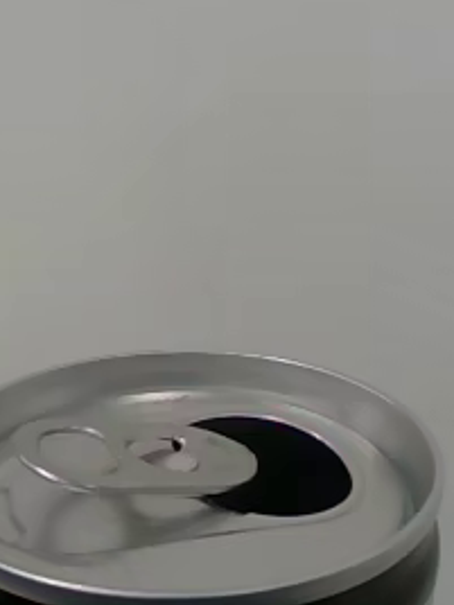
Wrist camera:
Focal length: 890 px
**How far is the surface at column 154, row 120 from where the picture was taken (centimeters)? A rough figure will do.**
36

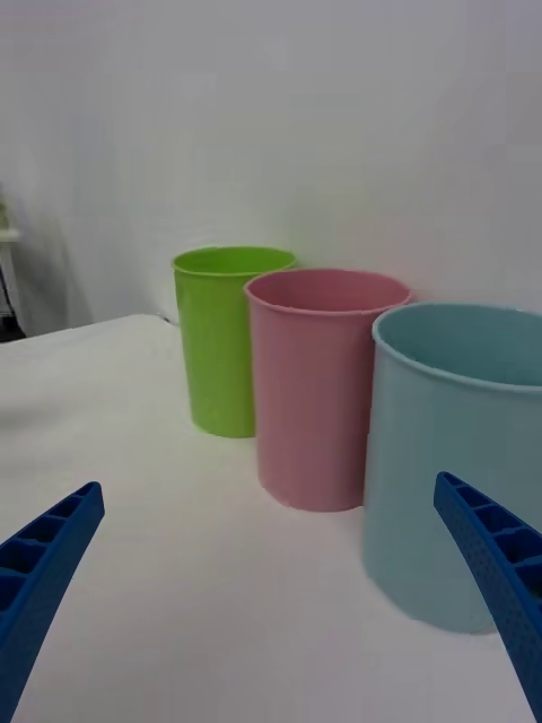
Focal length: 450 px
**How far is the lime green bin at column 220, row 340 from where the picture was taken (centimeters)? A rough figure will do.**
53

